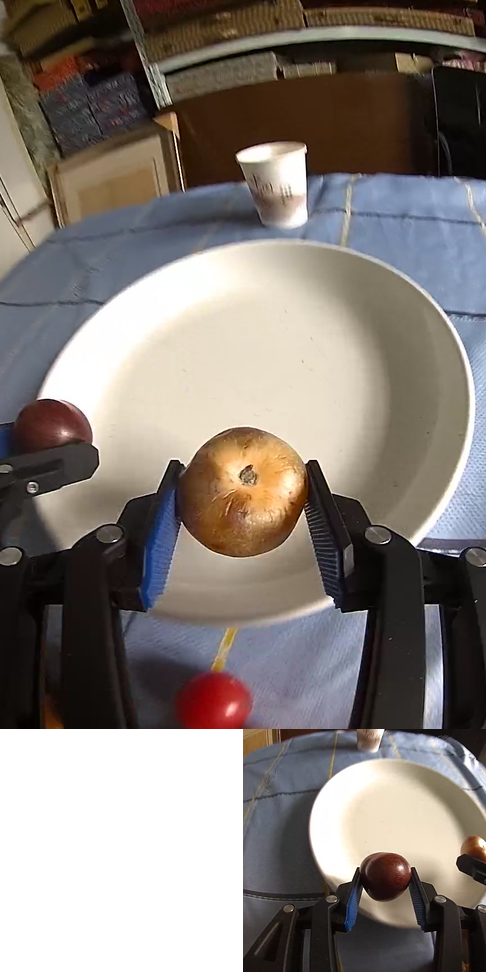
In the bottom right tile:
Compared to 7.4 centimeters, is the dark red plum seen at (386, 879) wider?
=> no
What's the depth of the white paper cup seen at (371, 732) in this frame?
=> 10.2 inches
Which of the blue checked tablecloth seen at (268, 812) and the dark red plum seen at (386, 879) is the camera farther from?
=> the blue checked tablecloth
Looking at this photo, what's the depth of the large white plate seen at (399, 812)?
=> 8.4 inches
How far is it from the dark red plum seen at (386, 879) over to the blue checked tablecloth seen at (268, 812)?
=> 8.4 inches
